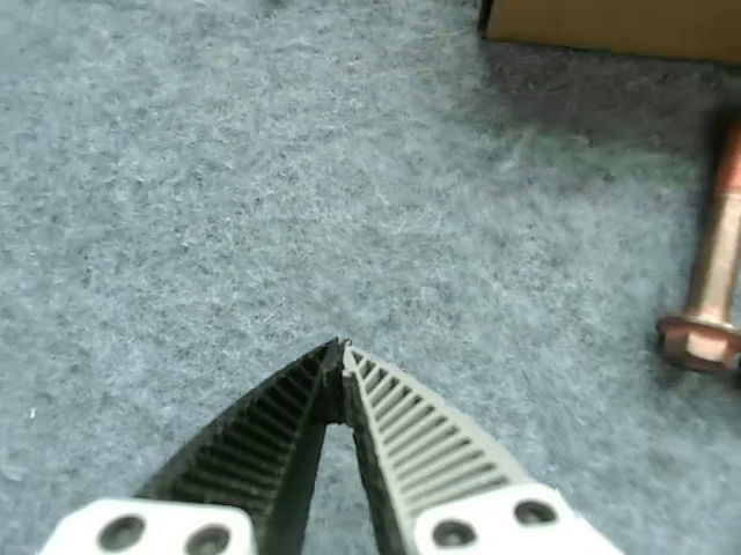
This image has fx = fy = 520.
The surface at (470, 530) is 7.0 centimetres above the table.
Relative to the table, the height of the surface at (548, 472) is 0.0 centimetres.
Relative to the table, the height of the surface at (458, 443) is 5.1 centimetres.
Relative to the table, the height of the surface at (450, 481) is 5.9 centimetres.
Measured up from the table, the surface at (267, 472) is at 5.7 centimetres.
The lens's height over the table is 14.8 centimetres.
